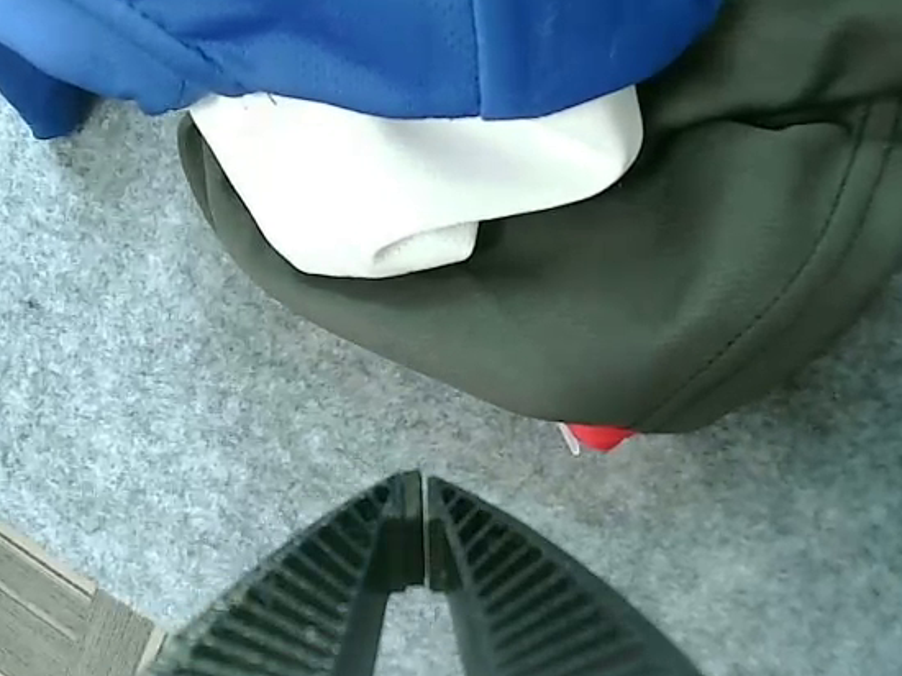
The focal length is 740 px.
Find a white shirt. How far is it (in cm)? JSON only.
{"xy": [402, 187], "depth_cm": 15.2}
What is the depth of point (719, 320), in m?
0.152
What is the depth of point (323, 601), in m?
0.095
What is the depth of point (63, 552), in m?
0.261
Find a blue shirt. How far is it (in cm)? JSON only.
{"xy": [353, 30], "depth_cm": 12.3}
